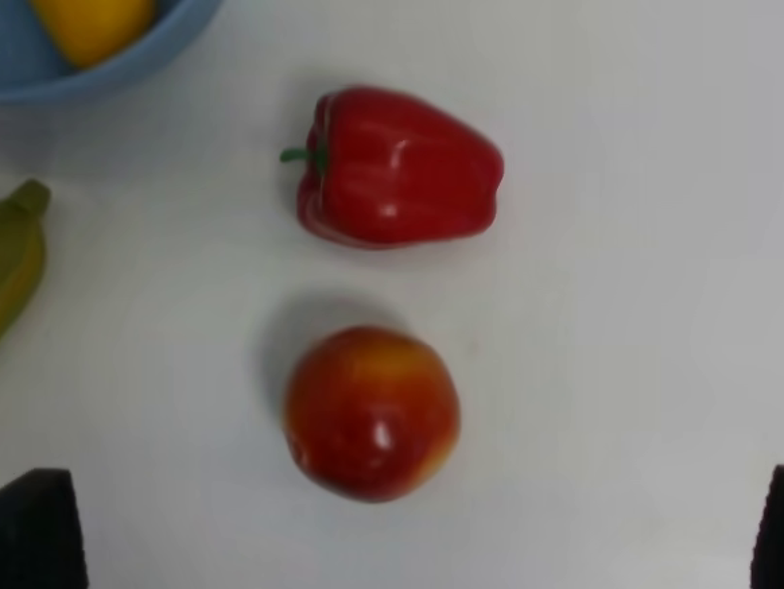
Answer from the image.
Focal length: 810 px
What is the remaining forward travel for the fingers to reach the mango?
[a] 13.4cm
[b] 27.0cm
b
Test item: indicate whether the mango is located left or right of the gripper.
[a] left
[b] right
a
How much more forward travel do the fingers need to be level with the apple?
[a] 18.4cm
[b] 38.2cm
a
In order to align with the apple, should the arm translate left or right?
[a] right
[b] left
b
